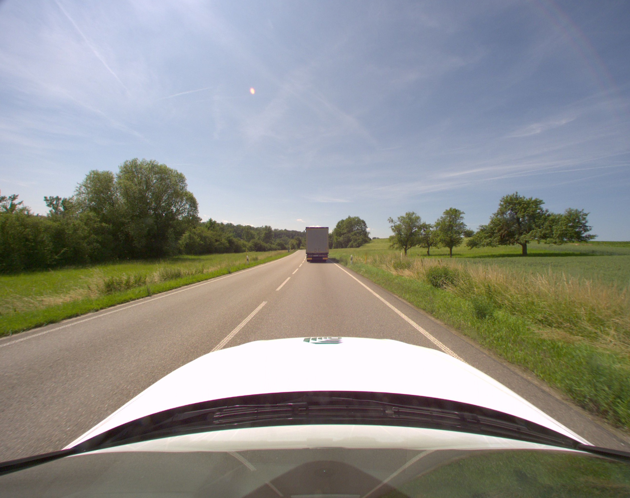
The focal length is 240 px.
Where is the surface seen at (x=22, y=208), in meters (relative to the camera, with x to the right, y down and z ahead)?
(-27.16, -3.54, 21.55)

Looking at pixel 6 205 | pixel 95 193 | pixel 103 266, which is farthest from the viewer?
pixel 95 193

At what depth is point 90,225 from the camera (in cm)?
2596

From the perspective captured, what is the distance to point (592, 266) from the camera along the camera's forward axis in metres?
15.1

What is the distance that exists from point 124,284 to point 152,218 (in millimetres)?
28536

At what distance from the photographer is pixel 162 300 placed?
284 inches

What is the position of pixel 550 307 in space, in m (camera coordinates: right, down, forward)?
(4.13, 1.06, 4.21)

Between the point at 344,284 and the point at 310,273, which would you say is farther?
the point at 310,273

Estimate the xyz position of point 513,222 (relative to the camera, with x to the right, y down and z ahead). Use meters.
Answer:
(23.26, -2.91, 28.19)

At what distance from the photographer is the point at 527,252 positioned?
108ft

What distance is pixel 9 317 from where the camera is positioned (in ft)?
16.2

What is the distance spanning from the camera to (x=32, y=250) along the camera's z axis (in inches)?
818

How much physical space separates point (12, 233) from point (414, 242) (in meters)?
40.1

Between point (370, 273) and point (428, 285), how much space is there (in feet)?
18.1

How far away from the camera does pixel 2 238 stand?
18.1 m

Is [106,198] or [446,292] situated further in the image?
[106,198]

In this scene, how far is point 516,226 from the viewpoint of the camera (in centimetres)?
2812

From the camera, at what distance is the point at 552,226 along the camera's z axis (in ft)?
81.0

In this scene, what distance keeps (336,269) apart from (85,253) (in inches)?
1165

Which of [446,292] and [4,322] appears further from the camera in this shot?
[446,292]

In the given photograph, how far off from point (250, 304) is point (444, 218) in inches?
1177

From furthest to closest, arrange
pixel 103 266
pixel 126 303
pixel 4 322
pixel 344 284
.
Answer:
pixel 103 266 → pixel 344 284 → pixel 126 303 → pixel 4 322

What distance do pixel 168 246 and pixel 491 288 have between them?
39.6 metres
